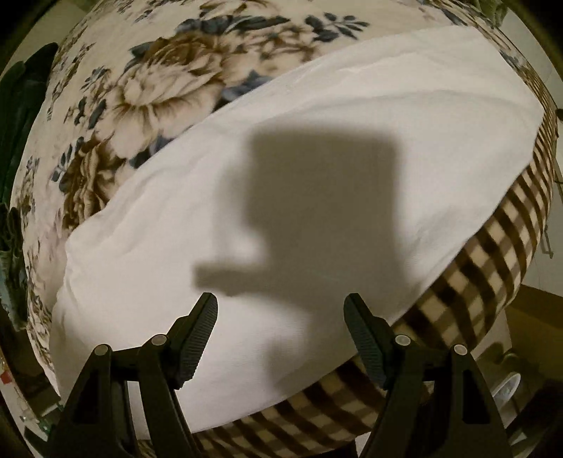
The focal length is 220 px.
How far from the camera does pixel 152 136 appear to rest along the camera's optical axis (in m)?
0.171

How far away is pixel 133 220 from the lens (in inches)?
6.57

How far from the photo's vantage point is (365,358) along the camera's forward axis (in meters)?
0.079

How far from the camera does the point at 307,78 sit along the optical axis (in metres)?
0.150

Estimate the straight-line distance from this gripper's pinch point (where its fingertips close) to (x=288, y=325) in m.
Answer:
0.037

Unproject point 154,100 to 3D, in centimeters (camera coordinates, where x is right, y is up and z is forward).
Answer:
(-13.5, 14.9, 17.1)

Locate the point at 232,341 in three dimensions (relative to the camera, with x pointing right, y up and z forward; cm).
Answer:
(-3.8, -8.2, 15.6)

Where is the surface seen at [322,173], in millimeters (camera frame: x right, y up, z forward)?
(31, 47, 150)

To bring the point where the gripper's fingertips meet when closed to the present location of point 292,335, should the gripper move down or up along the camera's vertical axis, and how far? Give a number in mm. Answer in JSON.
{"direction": "down", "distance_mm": 36}

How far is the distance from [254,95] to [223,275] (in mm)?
152

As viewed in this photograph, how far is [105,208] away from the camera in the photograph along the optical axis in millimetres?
172

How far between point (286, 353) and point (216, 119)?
0.201 meters

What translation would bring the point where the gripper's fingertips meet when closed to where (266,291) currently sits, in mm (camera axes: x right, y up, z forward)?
(-10, -2, 25)

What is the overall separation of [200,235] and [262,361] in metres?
0.111

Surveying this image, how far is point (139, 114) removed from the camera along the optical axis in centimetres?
17.3

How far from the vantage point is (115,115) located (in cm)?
17.9

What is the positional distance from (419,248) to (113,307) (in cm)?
28.7

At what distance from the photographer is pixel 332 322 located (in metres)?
0.148

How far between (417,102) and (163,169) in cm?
23.7

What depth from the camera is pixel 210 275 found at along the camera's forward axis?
0.158 metres

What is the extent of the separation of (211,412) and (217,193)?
21.3 cm

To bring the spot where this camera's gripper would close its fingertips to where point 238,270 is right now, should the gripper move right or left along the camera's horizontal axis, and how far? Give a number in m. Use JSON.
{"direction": "left", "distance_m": 0.031}
